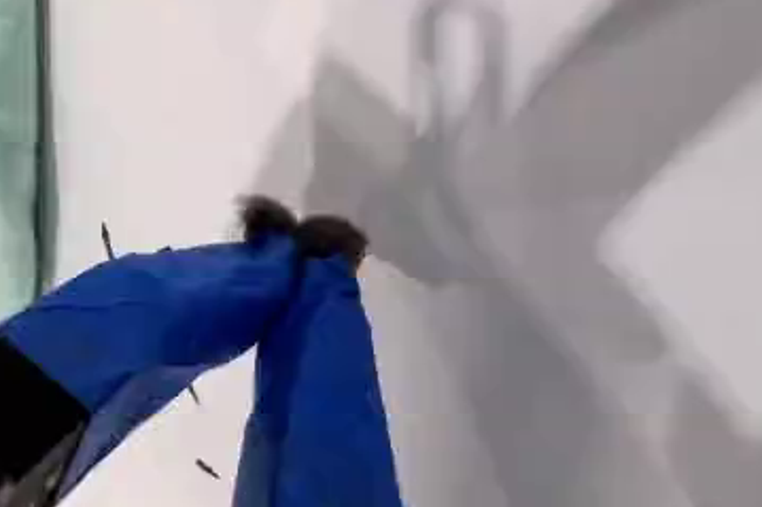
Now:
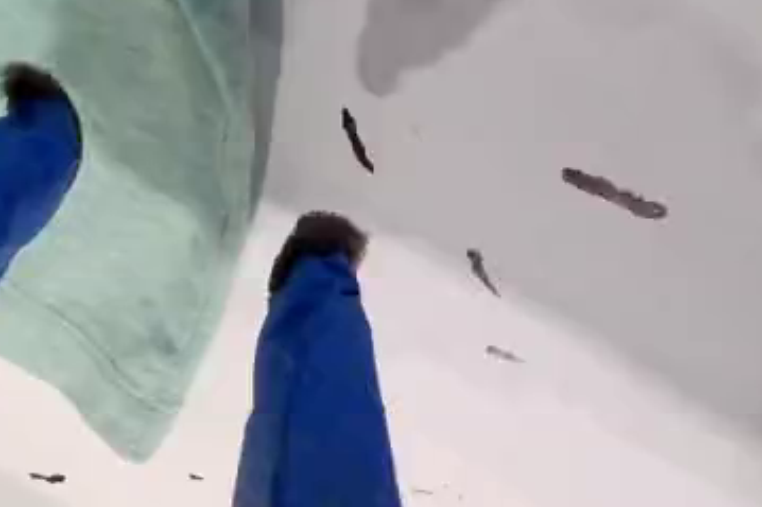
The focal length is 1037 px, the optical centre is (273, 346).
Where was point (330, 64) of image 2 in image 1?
[101, 201]
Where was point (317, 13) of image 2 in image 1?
[97, 159]
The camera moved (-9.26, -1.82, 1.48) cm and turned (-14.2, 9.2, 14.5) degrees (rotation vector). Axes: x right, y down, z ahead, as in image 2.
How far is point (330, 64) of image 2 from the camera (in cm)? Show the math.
In image 1: (101, 201)
Lens distortion: small
With the camera's turn undone = (101, 201) rotated by (14.2, -9.2, -14.5) degrees = (-163, -10)
Shift in x = -163 − 330 = -493 px
Pixels from centre = -163 − 273 = -436 px
Depth = (focal length × move right − pixels from centre × move ahead) / shift = (1037 × (-9.26) − (-436) × 1.48) / (-493) = (-9602.62 − (-645.28)) / (-493) = -8957.34 / (-493) = 18.2 cm
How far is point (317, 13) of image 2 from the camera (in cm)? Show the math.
In image 1: (97, 159)
Lens distortion: small
With the camera's turn undone = (97, 159) rotated by (14.2, -9.2, -14.5) degrees = (-183, -57)
Shift in x = -183 − 317 = -500 px
Pixels from centre = -183 − 273 = -456 px
Depth = (focal length × move right − pixels from centre × move ahead) / shift = (1037 × (-9.26) − (-456) × 1.48) / (-500) = (-9602.62 − (-674.88)) / (-500) = -8927.74 / (-500) = 17.9 cm
